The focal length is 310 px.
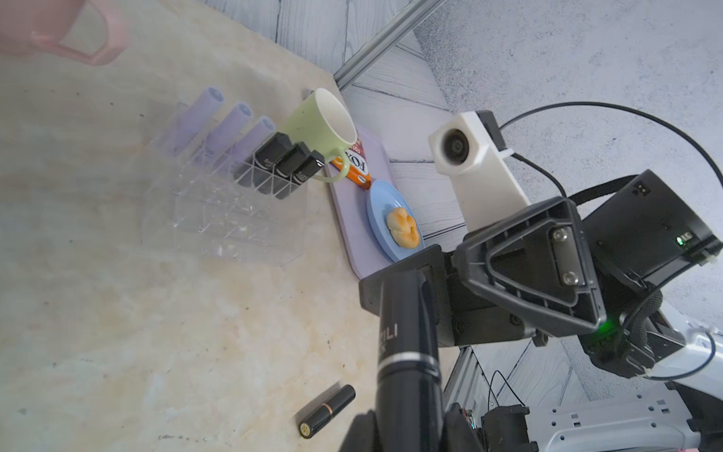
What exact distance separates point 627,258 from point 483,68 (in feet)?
2.21

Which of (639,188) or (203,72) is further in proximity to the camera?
(203,72)

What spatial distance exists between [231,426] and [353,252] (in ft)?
0.95

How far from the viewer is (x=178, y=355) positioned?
0.887 feet

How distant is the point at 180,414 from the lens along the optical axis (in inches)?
9.93

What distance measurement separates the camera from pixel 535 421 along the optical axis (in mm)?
414

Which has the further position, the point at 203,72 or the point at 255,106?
the point at 255,106

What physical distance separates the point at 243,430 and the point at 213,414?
3.1 cm

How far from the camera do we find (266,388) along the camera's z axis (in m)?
0.31

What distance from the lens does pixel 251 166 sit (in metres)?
0.34

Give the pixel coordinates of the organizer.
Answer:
(233, 221)

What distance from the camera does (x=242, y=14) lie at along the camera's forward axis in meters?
0.59

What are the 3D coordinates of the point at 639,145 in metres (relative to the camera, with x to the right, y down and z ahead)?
(0.579, -0.158, 0.591)

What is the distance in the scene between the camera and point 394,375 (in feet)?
0.29

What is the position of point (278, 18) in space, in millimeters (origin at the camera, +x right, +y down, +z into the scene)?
(-149, -362, 636)

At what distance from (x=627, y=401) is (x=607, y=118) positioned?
532mm

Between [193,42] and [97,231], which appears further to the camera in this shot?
[193,42]

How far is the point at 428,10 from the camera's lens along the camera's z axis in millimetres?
743
